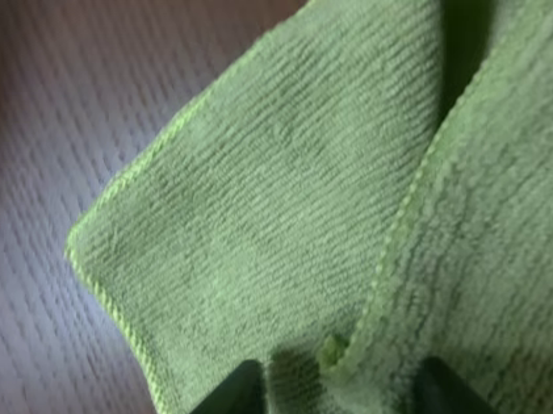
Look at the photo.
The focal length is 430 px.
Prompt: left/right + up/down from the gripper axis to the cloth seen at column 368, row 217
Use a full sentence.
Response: Aligning the claw with the cloth seen at column 368, row 217 in the tool frame takes 7 mm right and 36 mm up.

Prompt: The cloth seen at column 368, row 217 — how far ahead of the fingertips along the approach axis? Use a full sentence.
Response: The approach-axis offset between the TCP and the cloth seen at column 368, row 217 is 14 mm.

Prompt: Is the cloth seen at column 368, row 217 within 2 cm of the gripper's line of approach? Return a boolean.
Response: false

